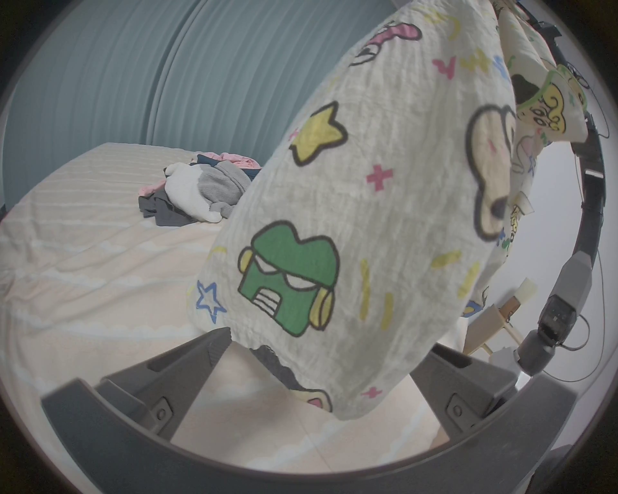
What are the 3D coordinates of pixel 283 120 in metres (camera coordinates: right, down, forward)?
(-0.215, -1.073, 1.206)

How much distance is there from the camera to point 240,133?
109.6 centimetres

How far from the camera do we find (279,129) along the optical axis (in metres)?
1.24

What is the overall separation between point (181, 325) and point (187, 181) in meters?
0.29

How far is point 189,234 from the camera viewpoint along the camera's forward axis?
274 millimetres

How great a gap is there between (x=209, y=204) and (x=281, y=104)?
4.342 feet

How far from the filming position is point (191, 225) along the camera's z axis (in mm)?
293

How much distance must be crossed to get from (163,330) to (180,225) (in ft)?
0.73

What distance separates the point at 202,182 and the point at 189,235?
0.12 meters

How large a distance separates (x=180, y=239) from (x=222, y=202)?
13.3cm

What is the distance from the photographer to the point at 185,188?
28.2 centimetres

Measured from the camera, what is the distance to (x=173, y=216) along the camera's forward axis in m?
0.28

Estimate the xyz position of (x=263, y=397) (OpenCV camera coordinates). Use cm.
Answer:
(-4.6, 15.4, 13.0)

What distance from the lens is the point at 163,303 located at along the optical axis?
0.16 m

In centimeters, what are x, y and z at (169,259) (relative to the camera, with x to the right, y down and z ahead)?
(-21.4, 2.0, 21.0)

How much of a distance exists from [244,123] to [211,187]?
113.8 cm

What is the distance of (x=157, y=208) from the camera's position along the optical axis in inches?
10.06

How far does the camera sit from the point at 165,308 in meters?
0.16
